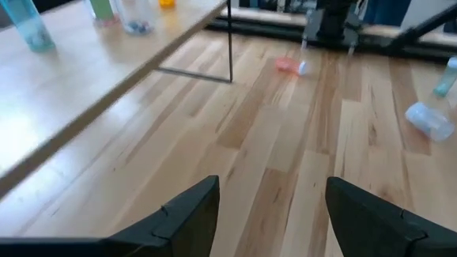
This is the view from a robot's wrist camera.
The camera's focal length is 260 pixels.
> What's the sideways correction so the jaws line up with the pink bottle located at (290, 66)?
The TCP must translate sideways to align with the pink bottle located at (290, 66), by 0.061 m to the right.
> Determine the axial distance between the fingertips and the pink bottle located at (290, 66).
Depth-wise, along the approach, the pink bottle located at (290, 66) lies in front of the fingers by 0.445 m.
